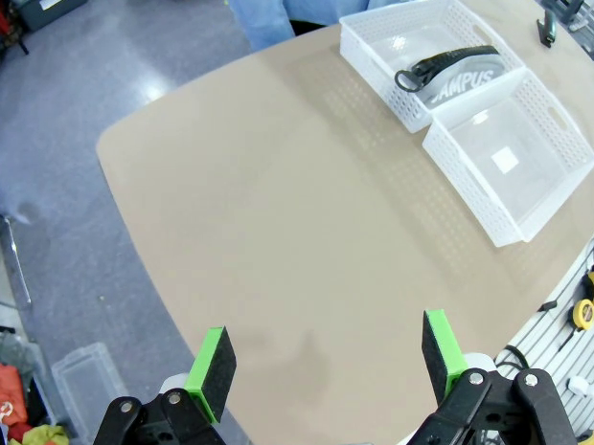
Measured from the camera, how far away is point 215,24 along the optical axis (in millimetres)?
1765

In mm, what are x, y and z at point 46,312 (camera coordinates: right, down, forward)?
(-1091, 384, 1200)

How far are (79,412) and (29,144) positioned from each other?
1381 millimetres

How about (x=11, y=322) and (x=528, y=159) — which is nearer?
(x=528, y=159)

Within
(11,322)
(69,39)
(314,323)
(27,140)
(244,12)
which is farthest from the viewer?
(69,39)

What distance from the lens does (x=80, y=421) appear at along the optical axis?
1049 mm

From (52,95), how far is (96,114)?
0.418 metres

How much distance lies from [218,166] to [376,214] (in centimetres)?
22.5

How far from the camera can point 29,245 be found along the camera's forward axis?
1.287 metres

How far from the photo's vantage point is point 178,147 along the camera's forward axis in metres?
0.474

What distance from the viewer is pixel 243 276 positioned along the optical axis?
424 millimetres

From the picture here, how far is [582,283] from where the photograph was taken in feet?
1.927

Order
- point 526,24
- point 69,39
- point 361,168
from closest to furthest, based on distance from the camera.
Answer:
point 361,168, point 526,24, point 69,39

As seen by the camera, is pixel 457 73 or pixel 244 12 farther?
pixel 244 12

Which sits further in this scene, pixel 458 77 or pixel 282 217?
pixel 458 77

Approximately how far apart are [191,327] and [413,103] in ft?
1.374

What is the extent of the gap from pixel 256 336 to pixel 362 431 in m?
0.179

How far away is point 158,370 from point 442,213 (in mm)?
1178

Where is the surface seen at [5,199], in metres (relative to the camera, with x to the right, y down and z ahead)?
(-1.516, -0.129, 1.348)

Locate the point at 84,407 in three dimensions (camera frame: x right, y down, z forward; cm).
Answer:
(-85.9, 73.8, 107.4)

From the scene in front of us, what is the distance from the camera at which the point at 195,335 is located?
0.396 m

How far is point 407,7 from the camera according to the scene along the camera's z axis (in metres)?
0.516

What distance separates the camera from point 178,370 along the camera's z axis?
3.897 feet
